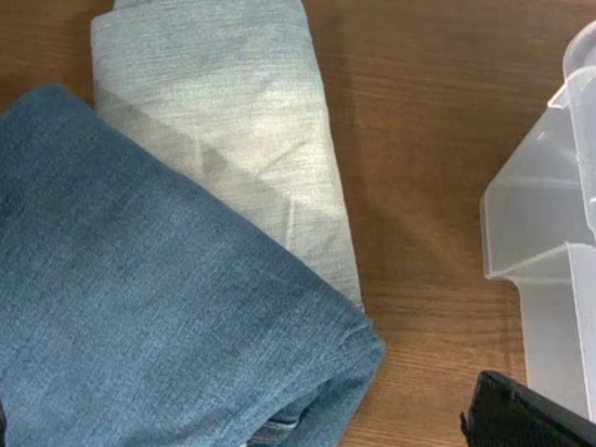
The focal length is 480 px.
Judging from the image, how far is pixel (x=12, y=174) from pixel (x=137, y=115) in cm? 9
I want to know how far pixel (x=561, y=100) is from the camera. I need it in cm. 23
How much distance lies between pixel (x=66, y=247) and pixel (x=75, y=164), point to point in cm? 4
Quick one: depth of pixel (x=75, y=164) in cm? 24
